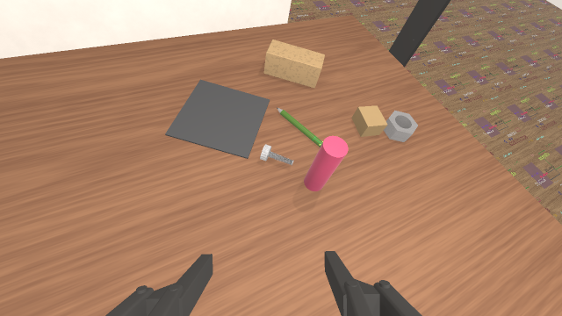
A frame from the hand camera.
[request] In this picture, the block at column 369, row 121 is left of the gripper or right?
[reply] right
[request] How far is it, along the gripper's heading, from the fingertips to the pen? [cm] Digits only.
[reply] 17.2
[request] I'm aiming for the pen: left or right from here?
[reply] right
[request] The gripper should point straight at the nut. How far must it move in each in-plane direction? [cm] Digits only. Positive means right and down.
[reply] (18.9, -11.7)
[request] Am I supposed to move up or down in my camera frame to point at the box at column 293, row 63?
[reply] up
[request] Need to know: does aligning with the box at column 293, row 63 require a leftward move of the jaws?
[reply] No
[request] Which direction along each gripper axis, and how far, to get the fingertips on the cylinder? [cm] Digits only. Use signs: + is right and down and forward.
[reply] (5.1, -6.2, 7.9)
